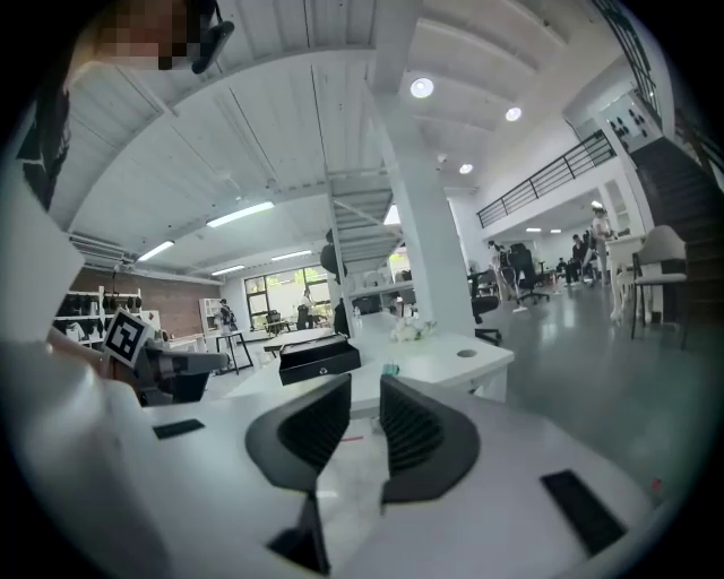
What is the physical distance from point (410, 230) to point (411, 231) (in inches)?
0.47

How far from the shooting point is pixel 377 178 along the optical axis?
1.206 m

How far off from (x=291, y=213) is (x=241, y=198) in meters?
1.336

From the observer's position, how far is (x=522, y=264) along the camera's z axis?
246.2cm

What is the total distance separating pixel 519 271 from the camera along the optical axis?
255.8cm

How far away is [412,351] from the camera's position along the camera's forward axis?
1.853 feet

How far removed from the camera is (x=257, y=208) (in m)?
2.118

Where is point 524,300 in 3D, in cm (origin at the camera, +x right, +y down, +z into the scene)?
(326.8, 16.8, 276.5)

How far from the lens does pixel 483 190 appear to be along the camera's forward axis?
5.626 m

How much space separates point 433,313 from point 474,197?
7655 mm

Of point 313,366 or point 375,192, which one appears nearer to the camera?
point 313,366

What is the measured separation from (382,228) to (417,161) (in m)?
0.516

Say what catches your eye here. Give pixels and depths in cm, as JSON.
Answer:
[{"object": "small green clip", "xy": [389, 370], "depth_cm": 42.3}]

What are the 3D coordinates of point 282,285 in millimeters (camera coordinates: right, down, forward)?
(-2492, -195, 4773)

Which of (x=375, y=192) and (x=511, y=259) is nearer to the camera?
(x=375, y=192)

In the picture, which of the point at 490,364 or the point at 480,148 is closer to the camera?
the point at 490,364

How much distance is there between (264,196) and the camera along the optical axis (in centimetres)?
236.0

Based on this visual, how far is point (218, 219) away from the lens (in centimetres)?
199.5
